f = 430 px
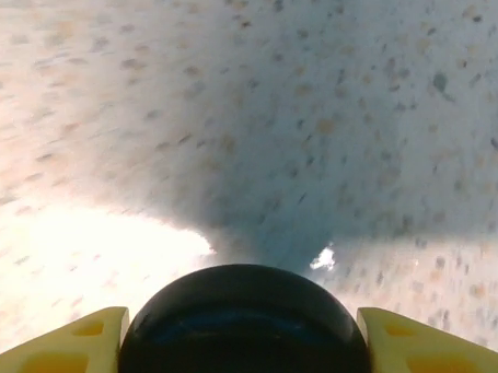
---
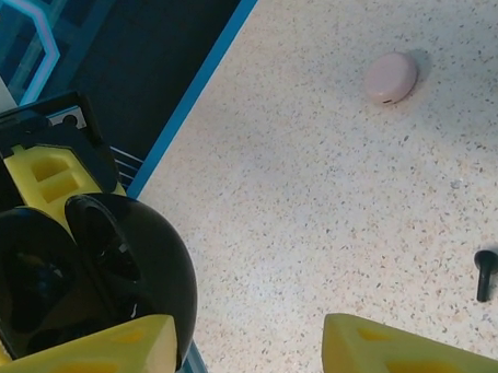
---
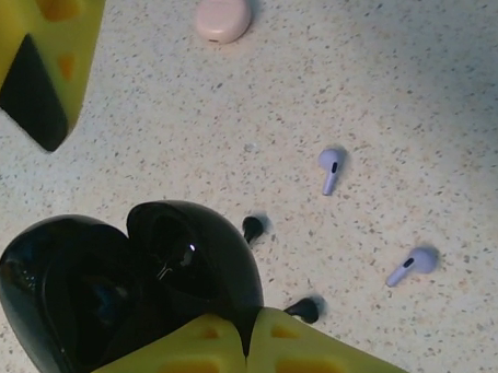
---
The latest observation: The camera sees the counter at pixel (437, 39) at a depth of 32 cm.
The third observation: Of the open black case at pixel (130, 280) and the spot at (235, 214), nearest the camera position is the open black case at pixel (130, 280).
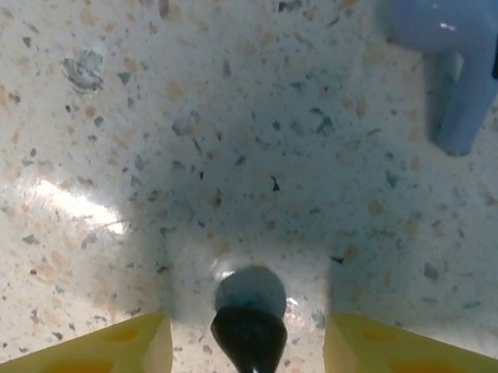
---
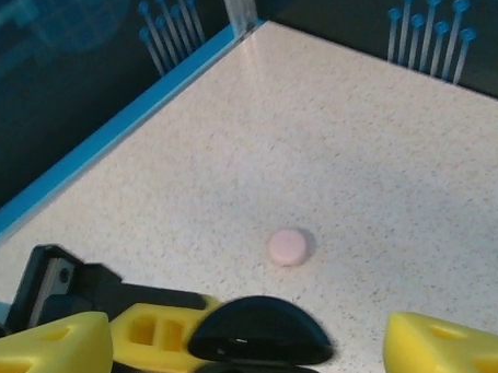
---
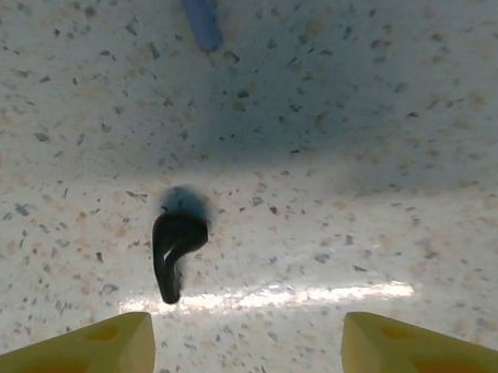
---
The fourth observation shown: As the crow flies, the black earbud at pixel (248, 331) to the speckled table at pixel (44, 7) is 7 cm.
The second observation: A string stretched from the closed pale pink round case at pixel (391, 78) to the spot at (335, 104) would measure 8 cm.
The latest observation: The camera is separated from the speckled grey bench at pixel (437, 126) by 12 cm.
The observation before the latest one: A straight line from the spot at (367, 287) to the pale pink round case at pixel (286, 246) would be 10 cm long.
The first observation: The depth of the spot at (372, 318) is 9 cm.
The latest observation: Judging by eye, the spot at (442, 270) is 13 cm from the camera.
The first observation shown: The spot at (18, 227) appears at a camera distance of 12 cm.
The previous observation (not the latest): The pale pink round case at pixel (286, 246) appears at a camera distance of 52 cm.
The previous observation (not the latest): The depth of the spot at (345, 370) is 44 cm.
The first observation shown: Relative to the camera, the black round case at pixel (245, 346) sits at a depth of 7 cm.
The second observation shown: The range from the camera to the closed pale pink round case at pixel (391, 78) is 37 cm.
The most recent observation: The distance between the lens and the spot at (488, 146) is 12 cm.
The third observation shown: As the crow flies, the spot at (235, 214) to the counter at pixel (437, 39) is 20 cm.
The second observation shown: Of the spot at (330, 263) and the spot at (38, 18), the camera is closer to the spot at (330, 263).
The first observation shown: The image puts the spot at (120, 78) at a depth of 10 cm.
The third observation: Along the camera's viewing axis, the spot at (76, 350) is 8 cm out.
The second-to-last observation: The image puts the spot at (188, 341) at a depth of 14 cm.
